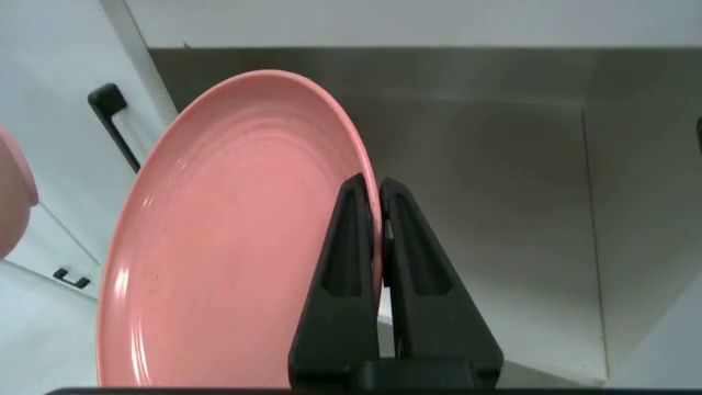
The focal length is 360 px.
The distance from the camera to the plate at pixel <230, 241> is 16.4 centimetres.
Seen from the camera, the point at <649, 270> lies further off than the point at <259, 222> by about 12.2 centimetres.
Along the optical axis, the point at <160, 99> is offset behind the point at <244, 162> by 11.1 centimetres.
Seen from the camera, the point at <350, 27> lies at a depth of 19.4 centimetres.
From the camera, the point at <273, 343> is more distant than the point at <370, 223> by 3.9 centimetres.
